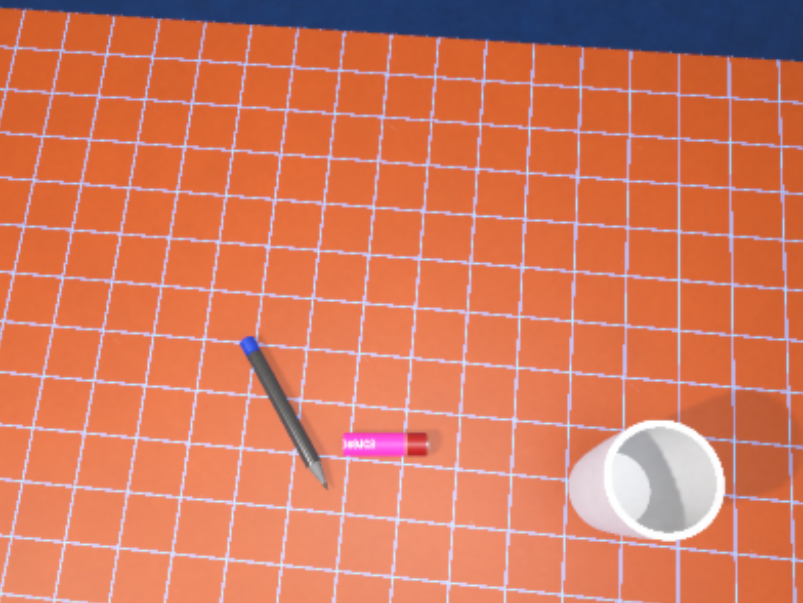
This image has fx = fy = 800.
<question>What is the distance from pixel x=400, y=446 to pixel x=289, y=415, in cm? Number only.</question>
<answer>6.9</answer>
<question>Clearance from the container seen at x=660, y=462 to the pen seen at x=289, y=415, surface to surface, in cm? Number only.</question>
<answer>14.2</answer>
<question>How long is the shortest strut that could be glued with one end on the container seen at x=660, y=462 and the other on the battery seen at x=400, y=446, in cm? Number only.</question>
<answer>8.5</answer>
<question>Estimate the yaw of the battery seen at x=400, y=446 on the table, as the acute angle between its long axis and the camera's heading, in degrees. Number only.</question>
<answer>86</answer>
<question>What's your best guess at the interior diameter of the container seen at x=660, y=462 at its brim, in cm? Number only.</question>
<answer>5.0</answer>
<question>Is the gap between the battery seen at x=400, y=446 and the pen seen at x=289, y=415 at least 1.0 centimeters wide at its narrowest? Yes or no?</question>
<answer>yes</answer>
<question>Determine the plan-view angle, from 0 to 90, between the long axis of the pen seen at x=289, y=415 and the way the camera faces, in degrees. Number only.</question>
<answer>34</answer>
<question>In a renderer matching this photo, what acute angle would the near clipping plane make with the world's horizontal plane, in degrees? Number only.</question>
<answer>16</answer>
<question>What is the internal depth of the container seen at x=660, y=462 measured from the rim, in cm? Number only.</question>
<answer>8.9</answer>
